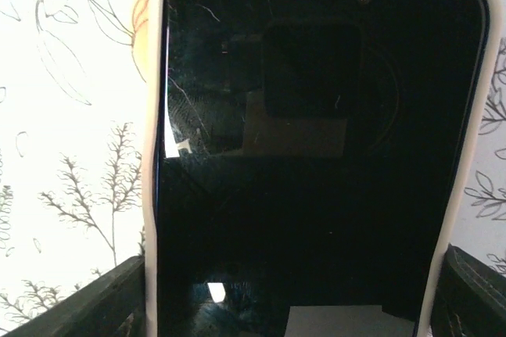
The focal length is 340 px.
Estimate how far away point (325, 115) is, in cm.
8.1
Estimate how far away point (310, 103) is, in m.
0.080
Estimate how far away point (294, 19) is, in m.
0.076
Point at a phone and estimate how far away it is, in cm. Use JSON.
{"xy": [321, 61], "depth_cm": 7.8}
